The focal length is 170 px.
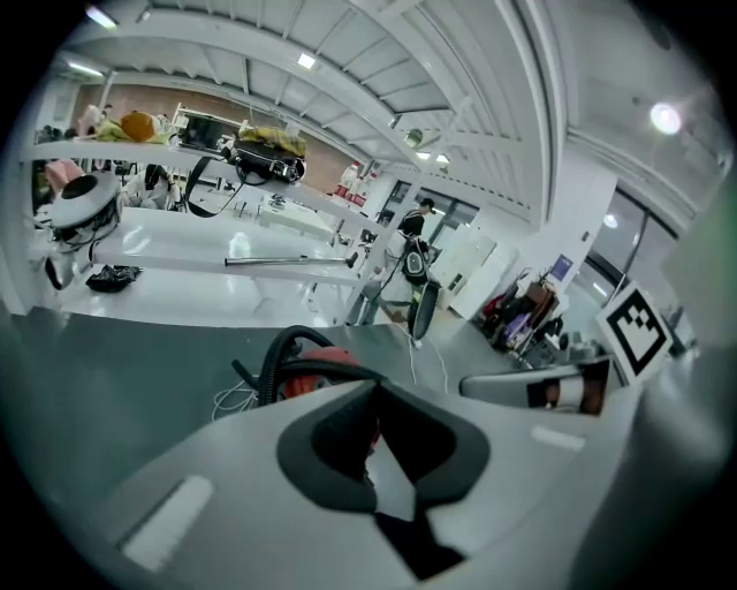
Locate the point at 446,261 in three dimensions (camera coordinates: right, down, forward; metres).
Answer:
(1.629, -0.729, 3.645)

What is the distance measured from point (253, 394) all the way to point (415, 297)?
104.2cm

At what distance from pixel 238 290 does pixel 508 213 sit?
14.937 feet

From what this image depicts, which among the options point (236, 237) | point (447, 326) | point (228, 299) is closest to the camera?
point (236, 237)

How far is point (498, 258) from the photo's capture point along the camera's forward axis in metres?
2.90

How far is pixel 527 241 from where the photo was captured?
2.64 m

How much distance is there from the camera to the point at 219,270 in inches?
23.21

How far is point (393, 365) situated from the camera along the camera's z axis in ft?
3.79

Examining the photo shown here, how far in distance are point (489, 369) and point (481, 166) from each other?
342.6 cm

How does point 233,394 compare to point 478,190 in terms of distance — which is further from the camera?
point 478,190

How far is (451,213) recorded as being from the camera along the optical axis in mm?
4172

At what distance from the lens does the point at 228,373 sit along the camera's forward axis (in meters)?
0.58

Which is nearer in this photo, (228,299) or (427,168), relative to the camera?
(427,168)

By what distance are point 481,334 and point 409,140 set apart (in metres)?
3.24

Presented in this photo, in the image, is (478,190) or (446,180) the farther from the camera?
(446,180)

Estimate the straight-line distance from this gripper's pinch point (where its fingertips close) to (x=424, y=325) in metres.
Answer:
1.19

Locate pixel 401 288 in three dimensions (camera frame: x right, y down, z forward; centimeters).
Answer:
(19.8, -3.6, 119.0)

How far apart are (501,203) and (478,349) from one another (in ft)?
10.20

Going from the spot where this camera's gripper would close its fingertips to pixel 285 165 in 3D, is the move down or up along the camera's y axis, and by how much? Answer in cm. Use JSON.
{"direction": "up", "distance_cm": 49.8}

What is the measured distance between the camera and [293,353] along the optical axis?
0.42m

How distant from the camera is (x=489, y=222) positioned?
3168 mm

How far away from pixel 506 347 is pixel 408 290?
2.80m

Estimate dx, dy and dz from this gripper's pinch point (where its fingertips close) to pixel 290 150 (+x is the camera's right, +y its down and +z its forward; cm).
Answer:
(-31.4, -59.0, 39.2)

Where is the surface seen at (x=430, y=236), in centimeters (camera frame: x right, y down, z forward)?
(160.2, -159.5, 458.9)

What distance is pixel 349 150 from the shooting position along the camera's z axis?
105.3 centimetres

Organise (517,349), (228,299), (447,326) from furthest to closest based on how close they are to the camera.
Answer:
1. (517,349)
2. (447,326)
3. (228,299)

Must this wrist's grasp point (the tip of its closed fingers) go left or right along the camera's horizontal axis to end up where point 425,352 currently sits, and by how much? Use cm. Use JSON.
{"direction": "right", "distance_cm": 47.6}
